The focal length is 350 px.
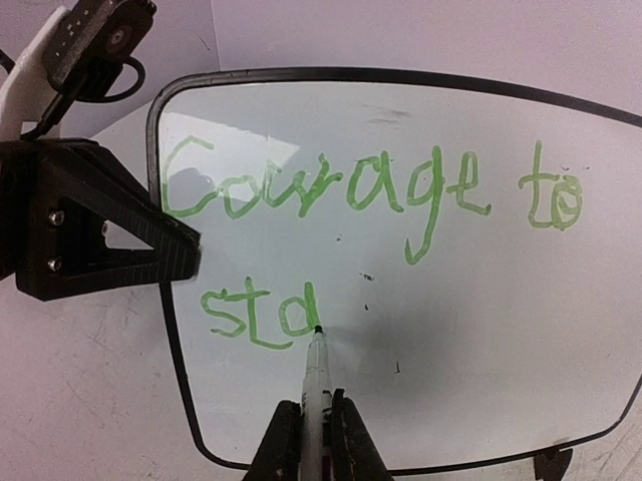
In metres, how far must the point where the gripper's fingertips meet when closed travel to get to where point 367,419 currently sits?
0.076

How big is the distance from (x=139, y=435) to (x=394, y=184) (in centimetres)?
23.6

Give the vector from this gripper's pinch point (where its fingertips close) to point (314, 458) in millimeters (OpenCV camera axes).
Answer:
(-2, -1, -24)

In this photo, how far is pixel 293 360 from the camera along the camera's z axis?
14.9cm

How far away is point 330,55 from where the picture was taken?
1.881 feet

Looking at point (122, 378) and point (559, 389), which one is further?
point (122, 378)

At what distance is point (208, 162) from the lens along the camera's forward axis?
5.07 inches

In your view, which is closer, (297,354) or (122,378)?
(297,354)

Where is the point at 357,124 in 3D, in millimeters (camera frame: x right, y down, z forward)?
(16, -44, 122)

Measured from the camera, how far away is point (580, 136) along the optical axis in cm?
11.6

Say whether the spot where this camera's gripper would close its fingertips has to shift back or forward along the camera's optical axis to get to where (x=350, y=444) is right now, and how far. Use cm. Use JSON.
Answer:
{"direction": "back", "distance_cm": 2.4}

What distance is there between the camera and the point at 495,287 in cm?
13.5

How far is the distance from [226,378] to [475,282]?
0.122 meters

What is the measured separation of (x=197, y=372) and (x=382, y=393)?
90 mm

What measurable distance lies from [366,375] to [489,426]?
0.273 feet

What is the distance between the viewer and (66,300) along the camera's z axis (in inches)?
11.00

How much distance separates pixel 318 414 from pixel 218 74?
121 mm

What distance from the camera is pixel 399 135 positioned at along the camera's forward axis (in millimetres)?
122

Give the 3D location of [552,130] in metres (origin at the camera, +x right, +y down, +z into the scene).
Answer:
(0.101, -0.047, 0.116)

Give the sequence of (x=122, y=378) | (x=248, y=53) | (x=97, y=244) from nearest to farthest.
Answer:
(x=97, y=244)
(x=122, y=378)
(x=248, y=53)

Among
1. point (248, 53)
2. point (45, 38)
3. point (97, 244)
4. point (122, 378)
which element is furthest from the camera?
point (248, 53)

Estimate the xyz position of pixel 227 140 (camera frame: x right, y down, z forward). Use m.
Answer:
(-0.033, -0.039, 0.126)

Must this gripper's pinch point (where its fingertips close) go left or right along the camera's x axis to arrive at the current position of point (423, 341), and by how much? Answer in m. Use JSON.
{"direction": "right", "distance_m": 0.046}

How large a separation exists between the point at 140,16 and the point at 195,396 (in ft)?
0.598

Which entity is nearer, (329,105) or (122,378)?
(329,105)

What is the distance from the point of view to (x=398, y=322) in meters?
0.141

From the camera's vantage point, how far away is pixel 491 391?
14.9 cm
